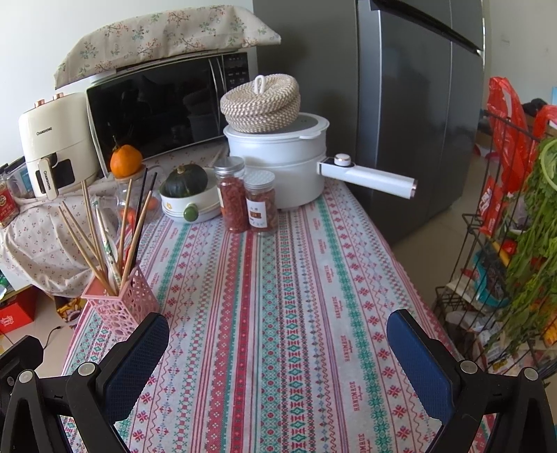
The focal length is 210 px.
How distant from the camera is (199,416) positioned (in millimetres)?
234

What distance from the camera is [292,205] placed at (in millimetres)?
565

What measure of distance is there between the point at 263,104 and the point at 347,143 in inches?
13.07

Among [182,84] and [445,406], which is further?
[182,84]

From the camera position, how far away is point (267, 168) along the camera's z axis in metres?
0.500

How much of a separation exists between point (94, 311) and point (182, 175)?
342 mm

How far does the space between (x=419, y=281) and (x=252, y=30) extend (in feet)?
3.026

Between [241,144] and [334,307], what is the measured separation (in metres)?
0.355

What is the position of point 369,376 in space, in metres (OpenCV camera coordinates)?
(0.109, 0.173, 0.263)

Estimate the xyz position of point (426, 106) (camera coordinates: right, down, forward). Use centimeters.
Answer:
(46.7, -40.5, 63.7)

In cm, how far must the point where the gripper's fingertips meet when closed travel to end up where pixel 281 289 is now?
27.6

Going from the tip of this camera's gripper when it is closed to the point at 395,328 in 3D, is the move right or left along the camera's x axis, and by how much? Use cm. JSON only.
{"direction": "right", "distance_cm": 4.8}

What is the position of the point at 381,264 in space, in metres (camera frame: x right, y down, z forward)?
(0.179, 0.053, 0.426)

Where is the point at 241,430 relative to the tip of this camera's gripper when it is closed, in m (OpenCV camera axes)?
(-0.044, 0.183, 0.092)

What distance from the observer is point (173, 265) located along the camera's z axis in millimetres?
453

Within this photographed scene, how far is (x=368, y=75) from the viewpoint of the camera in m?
0.506

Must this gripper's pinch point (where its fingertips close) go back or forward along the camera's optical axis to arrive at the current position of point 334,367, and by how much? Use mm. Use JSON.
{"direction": "forward", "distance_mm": 154}

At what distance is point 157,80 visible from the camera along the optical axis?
507 mm

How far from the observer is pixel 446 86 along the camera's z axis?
2.156 ft

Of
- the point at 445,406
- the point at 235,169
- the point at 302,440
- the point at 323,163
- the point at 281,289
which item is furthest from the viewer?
the point at 323,163

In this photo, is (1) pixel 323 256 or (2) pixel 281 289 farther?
(1) pixel 323 256

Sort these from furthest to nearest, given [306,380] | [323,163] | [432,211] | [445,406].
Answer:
1. [432,211]
2. [323,163]
3. [306,380]
4. [445,406]

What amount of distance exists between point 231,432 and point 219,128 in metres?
0.713

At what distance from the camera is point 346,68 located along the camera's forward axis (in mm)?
549

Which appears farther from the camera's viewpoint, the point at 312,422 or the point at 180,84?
the point at 180,84

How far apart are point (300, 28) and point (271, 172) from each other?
0.541 meters

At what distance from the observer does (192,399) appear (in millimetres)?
253
